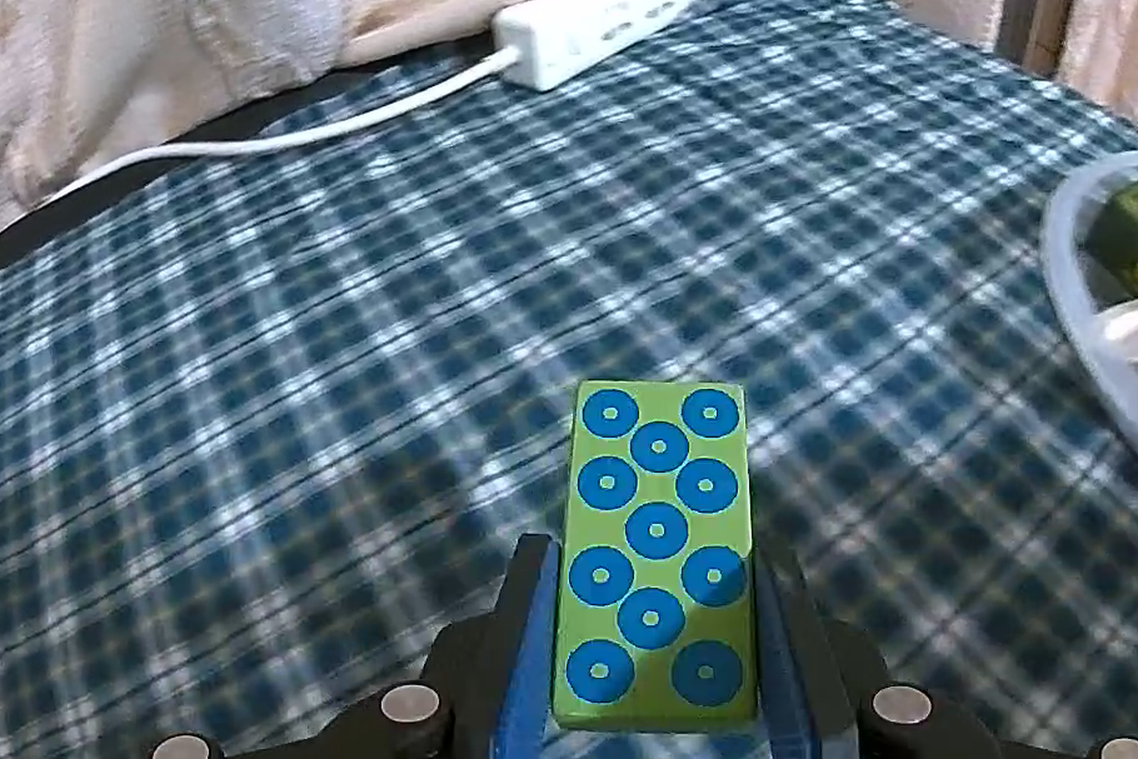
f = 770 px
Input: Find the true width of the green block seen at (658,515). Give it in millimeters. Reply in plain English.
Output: A gripper closing on the green block seen at (658,515) needs an opening of about 28 mm.
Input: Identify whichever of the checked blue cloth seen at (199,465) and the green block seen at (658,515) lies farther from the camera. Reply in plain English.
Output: Between the checked blue cloth seen at (199,465) and the green block seen at (658,515), the greater distance from the camera belongs to the checked blue cloth.
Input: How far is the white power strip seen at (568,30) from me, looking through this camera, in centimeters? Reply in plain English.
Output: The z-distance from the camera to the white power strip seen at (568,30) is 38.7 cm.
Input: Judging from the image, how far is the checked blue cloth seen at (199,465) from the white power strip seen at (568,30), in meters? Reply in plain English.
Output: The real-world distance between the checked blue cloth seen at (199,465) and the white power strip seen at (568,30) is approximately 0.287 m.
